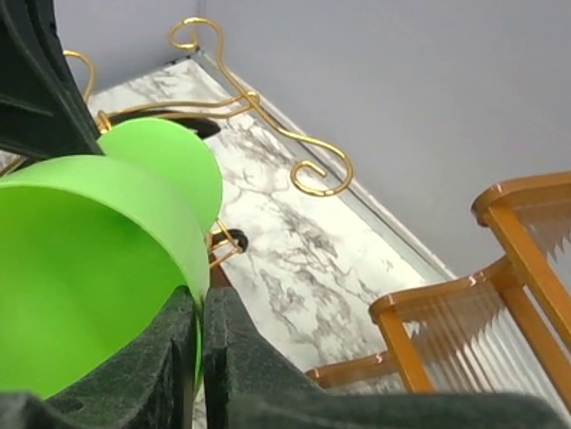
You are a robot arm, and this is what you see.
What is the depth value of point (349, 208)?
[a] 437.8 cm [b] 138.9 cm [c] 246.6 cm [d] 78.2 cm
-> d
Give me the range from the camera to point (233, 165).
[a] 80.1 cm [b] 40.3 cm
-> a
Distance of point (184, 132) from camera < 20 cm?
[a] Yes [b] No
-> b
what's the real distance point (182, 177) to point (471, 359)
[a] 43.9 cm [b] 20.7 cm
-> a
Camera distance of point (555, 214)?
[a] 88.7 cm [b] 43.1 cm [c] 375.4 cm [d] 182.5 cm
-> b
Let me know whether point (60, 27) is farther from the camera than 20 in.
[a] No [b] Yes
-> b
